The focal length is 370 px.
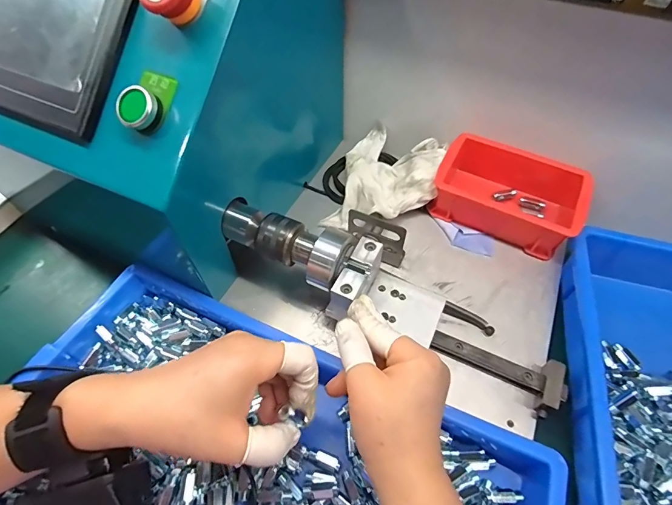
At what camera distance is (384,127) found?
493 millimetres

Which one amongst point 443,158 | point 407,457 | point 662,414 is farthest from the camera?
point 443,158

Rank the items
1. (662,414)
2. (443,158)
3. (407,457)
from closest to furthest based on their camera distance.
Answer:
(407,457) → (662,414) → (443,158)

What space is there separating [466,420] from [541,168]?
29.1cm

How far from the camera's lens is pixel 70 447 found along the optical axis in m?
0.219

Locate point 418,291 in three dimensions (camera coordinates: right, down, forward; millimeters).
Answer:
(76, 36, 345)

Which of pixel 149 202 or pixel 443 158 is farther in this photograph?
pixel 443 158

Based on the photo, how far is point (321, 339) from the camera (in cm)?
35.5

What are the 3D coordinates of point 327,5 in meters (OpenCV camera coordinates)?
(-0.010, -0.270, 0.411)

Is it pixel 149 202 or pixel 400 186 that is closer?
pixel 149 202

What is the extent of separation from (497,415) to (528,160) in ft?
0.924

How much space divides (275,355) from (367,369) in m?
0.060

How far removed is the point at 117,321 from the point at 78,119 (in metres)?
0.191

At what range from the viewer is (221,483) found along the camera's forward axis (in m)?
0.292

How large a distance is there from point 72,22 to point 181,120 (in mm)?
123

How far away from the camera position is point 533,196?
1.439 ft

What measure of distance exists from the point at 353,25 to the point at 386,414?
1.324 feet

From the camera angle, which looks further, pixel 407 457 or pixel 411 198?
pixel 411 198

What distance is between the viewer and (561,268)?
0.397 meters

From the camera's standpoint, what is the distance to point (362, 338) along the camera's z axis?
10.28 inches

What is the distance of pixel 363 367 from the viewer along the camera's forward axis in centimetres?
24.2

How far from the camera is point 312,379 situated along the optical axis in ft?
0.818

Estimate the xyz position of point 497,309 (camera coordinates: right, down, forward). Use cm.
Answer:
(16.1, 5.7, 37.4)
